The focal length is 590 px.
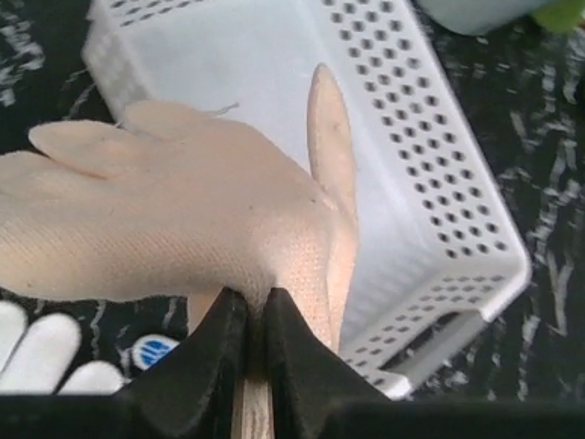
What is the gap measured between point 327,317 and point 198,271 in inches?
1.54

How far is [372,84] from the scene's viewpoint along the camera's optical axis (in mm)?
472

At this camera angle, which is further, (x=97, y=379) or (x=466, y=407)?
(x=97, y=379)

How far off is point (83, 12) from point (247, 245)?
0.309 metres

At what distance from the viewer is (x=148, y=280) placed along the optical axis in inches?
5.59

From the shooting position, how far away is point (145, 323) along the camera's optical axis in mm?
372

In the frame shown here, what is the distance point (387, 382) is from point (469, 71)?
33.0 centimetres

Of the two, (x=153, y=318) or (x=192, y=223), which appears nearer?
(x=192, y=223)

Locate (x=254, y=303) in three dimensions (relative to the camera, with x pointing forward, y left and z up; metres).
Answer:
(0.143, 0.009, -0.020)

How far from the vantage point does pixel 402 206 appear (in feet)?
1.609

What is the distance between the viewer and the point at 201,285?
0.143 metres

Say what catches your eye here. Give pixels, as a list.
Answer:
- glove [164, 205]

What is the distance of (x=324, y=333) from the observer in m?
0.155

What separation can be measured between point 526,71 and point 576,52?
0.316ft

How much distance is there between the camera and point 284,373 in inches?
3.54

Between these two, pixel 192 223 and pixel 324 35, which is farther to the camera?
pixel 324 35

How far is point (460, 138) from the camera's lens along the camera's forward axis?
0.431 meters

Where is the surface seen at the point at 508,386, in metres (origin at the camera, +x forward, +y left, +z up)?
(0.526, -0.189, -0.146)
